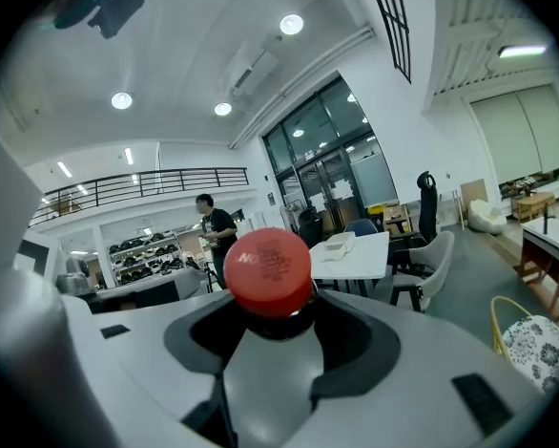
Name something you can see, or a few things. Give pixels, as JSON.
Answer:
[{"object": "cap", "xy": [268, 271]}, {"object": "box", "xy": [336, 246]}]

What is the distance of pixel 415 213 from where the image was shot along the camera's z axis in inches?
88.08

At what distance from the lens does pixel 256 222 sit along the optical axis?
567.6cm

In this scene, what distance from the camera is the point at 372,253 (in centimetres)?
78.9

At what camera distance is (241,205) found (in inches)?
262.45

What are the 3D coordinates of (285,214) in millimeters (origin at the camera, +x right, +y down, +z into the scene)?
(206, -319, 4835)

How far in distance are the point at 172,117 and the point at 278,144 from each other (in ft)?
12.61

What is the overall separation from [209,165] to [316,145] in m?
3.78

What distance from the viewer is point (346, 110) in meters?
3.11

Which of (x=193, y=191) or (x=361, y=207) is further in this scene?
(x=193, y=191)

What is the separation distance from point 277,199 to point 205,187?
2.48 m

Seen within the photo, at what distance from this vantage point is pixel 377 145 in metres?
2.92

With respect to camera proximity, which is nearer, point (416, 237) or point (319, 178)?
point (416, 237)

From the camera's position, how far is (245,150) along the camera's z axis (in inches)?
221.80

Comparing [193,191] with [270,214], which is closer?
[193,191]

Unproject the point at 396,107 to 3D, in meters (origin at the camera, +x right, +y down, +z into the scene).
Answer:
(2.591, -2.585, 2.113)

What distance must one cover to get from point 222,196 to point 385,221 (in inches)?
189.50

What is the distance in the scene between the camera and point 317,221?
1.59 m
